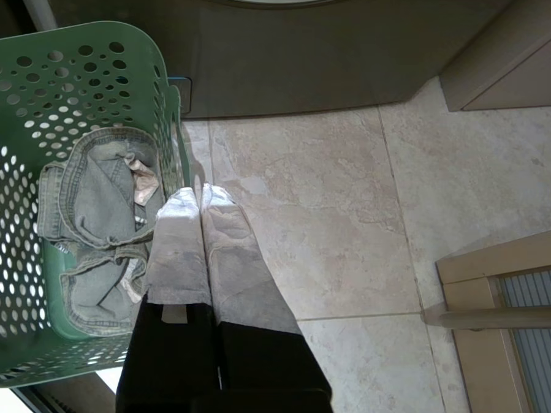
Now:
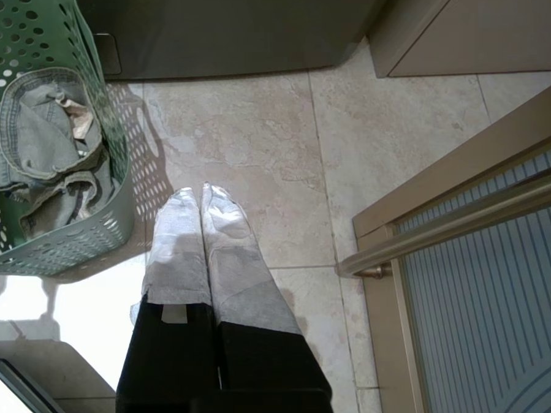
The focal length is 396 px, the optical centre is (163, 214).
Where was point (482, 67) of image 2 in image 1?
out of view
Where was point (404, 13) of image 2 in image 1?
[490, 49]
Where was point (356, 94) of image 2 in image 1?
[429, 129]
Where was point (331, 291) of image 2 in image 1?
[419, 339]
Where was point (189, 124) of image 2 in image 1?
[259, 163]
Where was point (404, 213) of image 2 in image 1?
[514, 270]
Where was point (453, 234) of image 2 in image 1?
out of view
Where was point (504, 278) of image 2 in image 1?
out of view
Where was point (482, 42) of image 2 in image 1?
out of view
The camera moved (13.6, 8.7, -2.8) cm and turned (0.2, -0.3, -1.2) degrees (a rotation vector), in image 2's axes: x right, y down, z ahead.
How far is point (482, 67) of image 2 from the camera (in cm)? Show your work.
Same point in image 1: out of view, so can't triangulate
Depth by eye ≈ 74.2 cm
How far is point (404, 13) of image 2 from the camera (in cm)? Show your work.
Same point in image 1: (490, 49)
Lens distortion: too large to triangulate
Depth by eye ≈ 66.9 cm
